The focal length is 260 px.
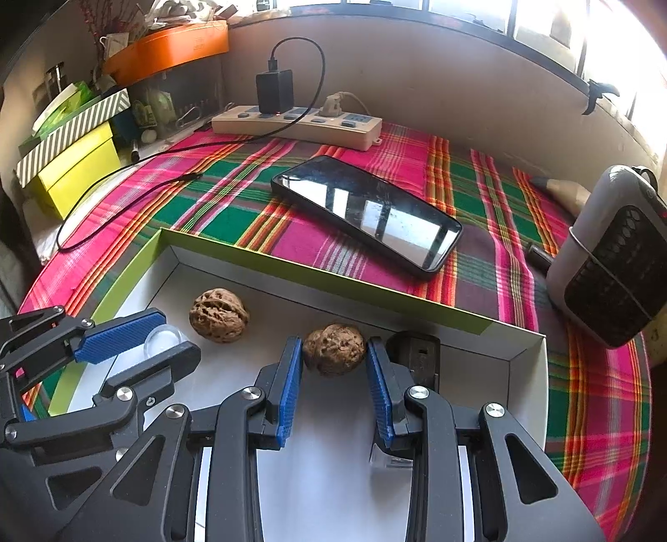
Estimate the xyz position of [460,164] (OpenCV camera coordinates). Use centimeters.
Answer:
(16.9, -15.1, 28.3)

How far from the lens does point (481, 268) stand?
0.173 metres

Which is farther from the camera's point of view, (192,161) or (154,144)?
(154,144)

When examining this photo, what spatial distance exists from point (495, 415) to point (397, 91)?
17.42 inches

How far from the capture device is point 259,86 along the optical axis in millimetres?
271

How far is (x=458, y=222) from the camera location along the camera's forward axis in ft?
0.624

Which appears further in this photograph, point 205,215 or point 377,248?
point 205,215

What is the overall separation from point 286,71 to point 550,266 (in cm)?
38.3

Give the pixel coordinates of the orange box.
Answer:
(167,48)

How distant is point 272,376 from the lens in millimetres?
91

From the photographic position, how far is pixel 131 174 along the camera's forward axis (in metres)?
0.268

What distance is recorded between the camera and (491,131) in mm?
304

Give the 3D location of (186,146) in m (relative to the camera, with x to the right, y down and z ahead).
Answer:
(-0.224, -0.207, 0.311)

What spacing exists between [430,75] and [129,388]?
482 millimetres

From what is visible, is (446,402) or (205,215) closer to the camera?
(446,402)

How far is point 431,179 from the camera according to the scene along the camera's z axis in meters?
0.249

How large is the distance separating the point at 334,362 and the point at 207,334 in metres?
0.064

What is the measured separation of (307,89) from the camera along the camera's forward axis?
1.220 feet
